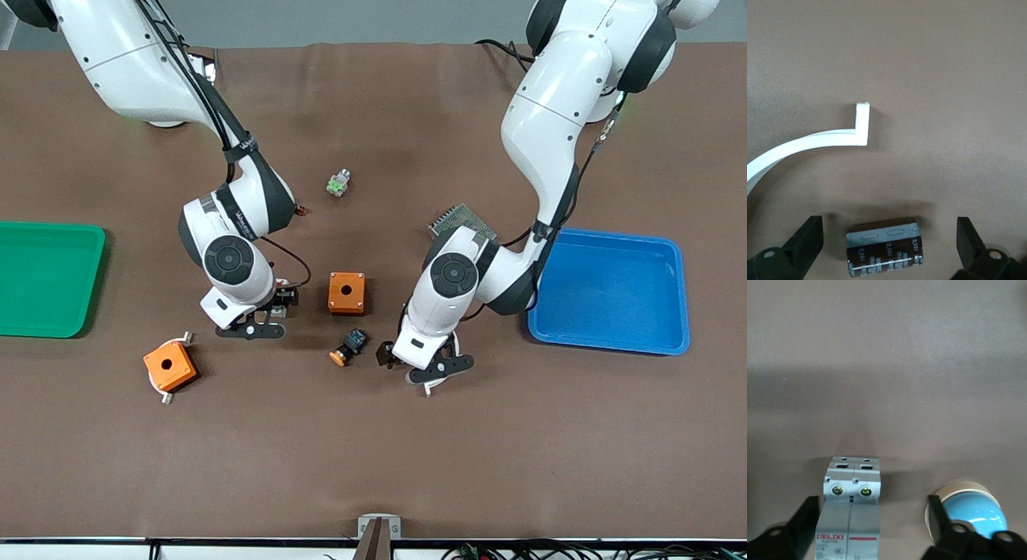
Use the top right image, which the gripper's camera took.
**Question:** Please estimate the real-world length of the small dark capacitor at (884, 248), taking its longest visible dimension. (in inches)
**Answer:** That's around 2 inches.

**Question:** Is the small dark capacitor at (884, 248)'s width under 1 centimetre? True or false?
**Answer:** False.

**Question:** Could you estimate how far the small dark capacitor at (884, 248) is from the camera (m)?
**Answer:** Roughly 0.13 metres from the viewpoint.

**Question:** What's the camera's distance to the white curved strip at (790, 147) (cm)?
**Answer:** 13 centimetres or so.

